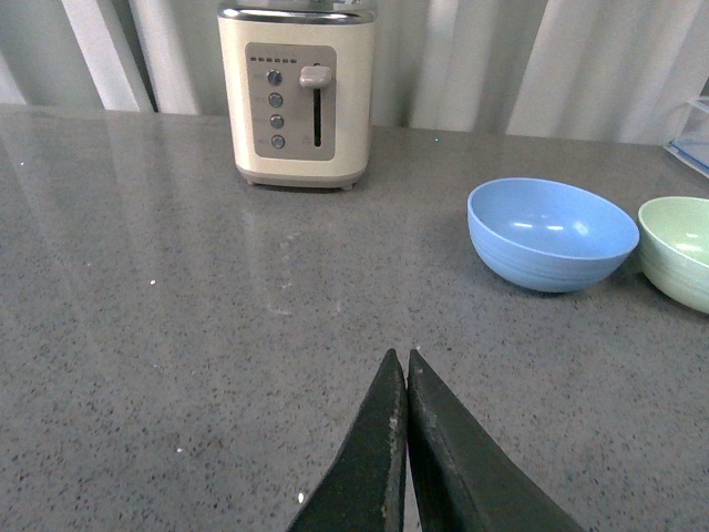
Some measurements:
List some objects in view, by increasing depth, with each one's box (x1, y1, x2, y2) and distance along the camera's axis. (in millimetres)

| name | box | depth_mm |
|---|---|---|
| light green bowl | [638, 196, 709, 314] | 393 |
| blue bowl | [467, 177, 639, 293] | 406 |
| cream toaster | [218, 0, 377, 188] | 407 |

